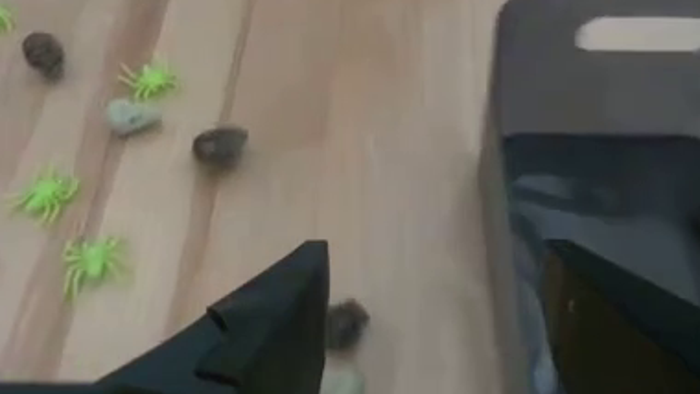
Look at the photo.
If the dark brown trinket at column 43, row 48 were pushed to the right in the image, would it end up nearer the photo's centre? Yes
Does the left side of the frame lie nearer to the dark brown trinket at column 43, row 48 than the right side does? Yes
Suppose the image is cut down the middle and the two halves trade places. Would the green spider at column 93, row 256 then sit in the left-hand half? No
